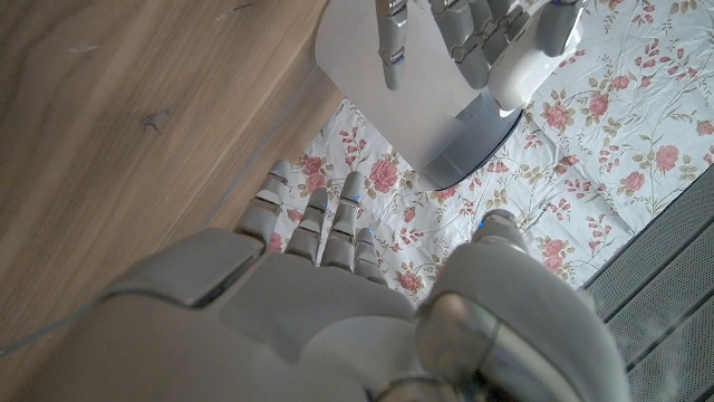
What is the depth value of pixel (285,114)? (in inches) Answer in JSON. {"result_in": 16.3}
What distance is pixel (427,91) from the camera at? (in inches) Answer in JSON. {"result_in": 12.0}
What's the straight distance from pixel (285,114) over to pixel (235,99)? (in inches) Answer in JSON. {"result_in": 5.3}
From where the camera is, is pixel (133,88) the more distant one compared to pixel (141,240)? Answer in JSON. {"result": false}
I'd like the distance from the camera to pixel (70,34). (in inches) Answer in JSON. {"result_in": 5.2}
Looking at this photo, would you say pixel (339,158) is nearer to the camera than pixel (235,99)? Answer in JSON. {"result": false}
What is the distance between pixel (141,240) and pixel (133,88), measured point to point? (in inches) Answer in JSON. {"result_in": 8.5}
